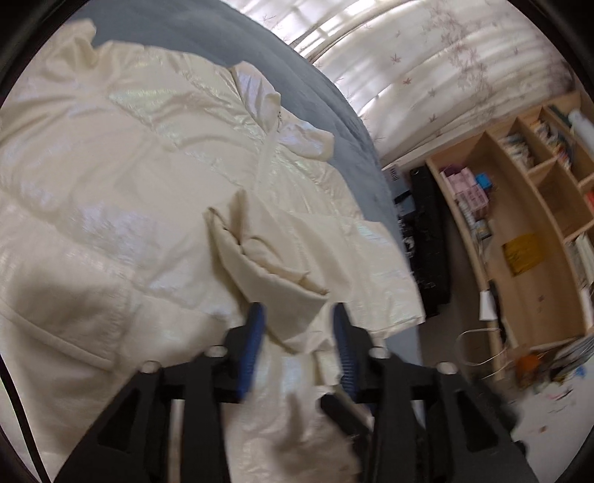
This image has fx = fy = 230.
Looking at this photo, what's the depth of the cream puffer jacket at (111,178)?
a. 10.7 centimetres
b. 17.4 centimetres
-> a.
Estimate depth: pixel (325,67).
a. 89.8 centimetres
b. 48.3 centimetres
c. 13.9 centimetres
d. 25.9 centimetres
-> a.
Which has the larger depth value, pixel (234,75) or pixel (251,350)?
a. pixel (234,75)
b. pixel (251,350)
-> a.
